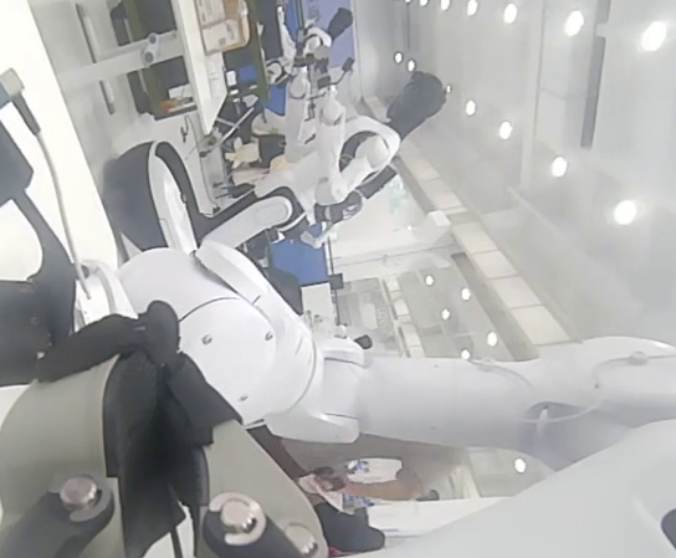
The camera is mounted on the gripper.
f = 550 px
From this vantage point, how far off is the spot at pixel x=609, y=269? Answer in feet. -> Roughly 20.5 feet
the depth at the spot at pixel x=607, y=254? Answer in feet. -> Roughly 20.5 feet
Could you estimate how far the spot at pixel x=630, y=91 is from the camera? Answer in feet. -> Roughly 19.3 feet
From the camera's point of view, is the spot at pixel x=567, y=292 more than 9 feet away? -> Yep
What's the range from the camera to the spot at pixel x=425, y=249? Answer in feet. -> Roughly 21.5 feet
